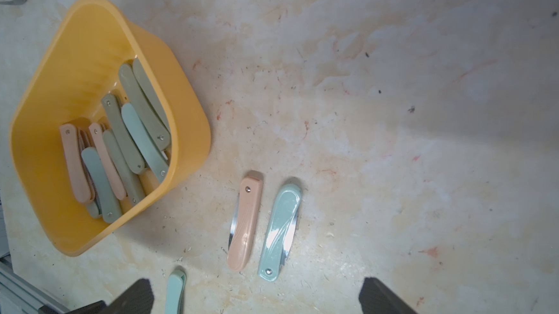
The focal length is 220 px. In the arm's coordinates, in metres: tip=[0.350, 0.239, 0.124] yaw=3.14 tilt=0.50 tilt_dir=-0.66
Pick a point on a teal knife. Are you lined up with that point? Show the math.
Teal knife: pixel (283, 221)
Where the gripper would land: (308, 199)
Gap right in the picture ≈ -0.021 m
Gap up in the picture ≈ -0.020 m
Picture right, in the arm's axes = (cos(yaw), sin(yaw)) = (cos(3.14), sin(3.14)) = (-1.000, 0.002)
Picture up, in the arm's axes = (-sin(yaw), cos(yaw)) = (-0.002, -1.000)
Move = gap right · picture right + gap up · picture up = -0.021 · (-1.000, 0.002) + (-0.020) · (-0.002, -1.000) = (0.021, 0.020) m
Target = tip + move = (0.350, 0.239) + (0.021, 0.020) = (0.371, 0.259) m
Length of the move = √(0.021² + 0.020²) = 0.029 m
Lined up (within 0.02 m)? 0.029 ≥ 0.02, so no
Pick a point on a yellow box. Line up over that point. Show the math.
Yellow box: pixel (97, 41)
Where the gripper would land: (308, 199)
Gap right in the picture ≈ -0.193 m
Gap up in the picture ≈ 0.134 m
Picture right, in the arm's axes = (cos(yaw), sin(yaw)) = (cos(3.14), sin(3.14)) = (-1.000, 0.002)
Picture up, in the arm's axes = (-sin(yaw), cos(yaw)) = (-0.002, -1.000)
Move = gap right · picture right + gap up · picture up = -0.193 · (-1.000, 0.002) + 0.134 · (-0.002, -1.000) = (0.193, -0.134) m
Target = tip + move = (0.350, 0.239) + (0.193, -0.134) = (0.543, 0.105) m
Length of the move = √(0.193² + (-0.134)²) = 0.235 m
Already lined up (within 0.02 m)? 0.235 ≥ 0.02, so no
